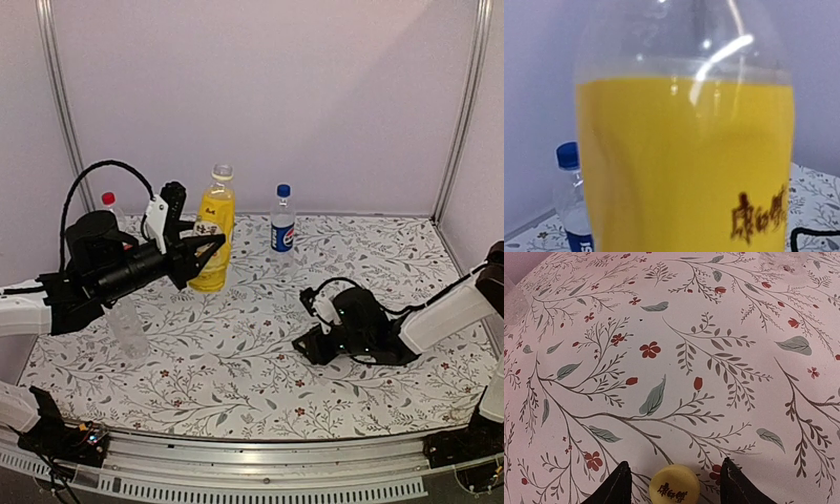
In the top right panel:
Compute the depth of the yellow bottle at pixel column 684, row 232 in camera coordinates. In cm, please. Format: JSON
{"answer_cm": 4.7}
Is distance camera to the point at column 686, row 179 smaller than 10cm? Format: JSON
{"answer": true}
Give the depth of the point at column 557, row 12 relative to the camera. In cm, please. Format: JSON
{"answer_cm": 57.6}
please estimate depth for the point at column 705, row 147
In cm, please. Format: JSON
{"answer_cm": 4.7}
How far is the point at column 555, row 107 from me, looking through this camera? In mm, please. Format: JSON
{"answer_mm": 620}
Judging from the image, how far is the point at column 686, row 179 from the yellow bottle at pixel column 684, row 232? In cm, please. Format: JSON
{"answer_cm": 0.7}
